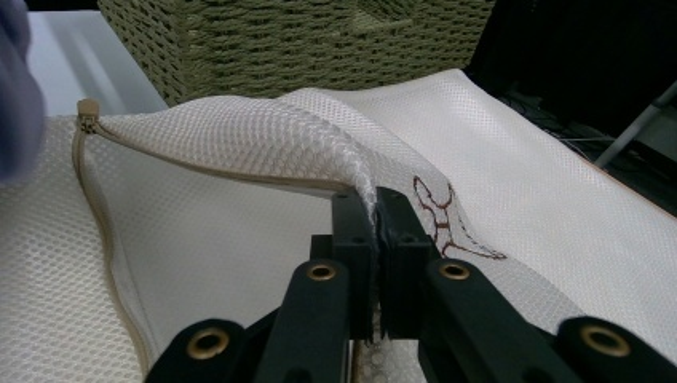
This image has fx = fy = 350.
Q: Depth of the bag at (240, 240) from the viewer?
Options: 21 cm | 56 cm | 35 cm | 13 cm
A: 21 cm
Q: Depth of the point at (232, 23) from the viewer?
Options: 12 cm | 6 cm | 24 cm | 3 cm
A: 24 cm
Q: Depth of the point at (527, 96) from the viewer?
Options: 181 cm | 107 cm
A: 181 cm
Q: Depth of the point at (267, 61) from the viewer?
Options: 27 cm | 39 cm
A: 27 cm
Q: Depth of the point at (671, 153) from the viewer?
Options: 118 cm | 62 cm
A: 118 cm
